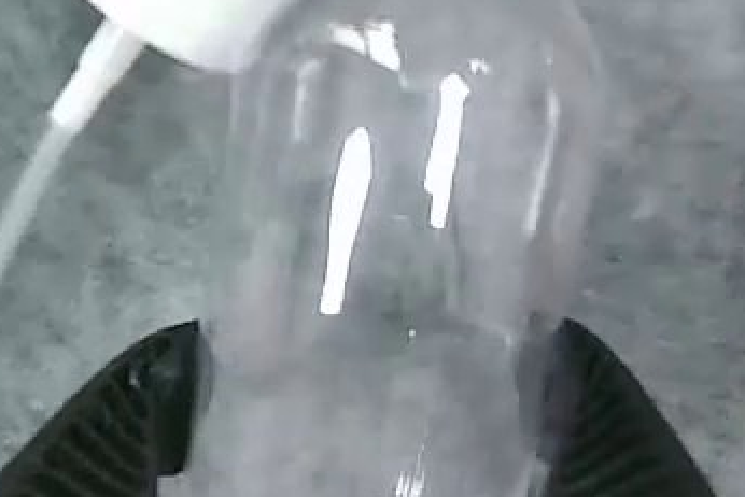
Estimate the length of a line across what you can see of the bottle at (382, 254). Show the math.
Real size ≈ 4.8 cm
Edges: (221, 230), (574, 283)
Size in the image = sqrt((574 - 221)^2 + (283 - 230)^2) = 357 px
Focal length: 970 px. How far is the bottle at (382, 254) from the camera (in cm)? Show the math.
Depth = focal length * real size / size in the image = 970 * 4.8 / 357 = 13.0 cm
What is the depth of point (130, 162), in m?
0.131
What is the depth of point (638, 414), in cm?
11.1
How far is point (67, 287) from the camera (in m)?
0.136
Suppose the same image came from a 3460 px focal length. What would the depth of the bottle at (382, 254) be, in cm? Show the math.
Depth = focal length * real size / size in the image = 3460 * 4.8 / 357 = 46.5 cm
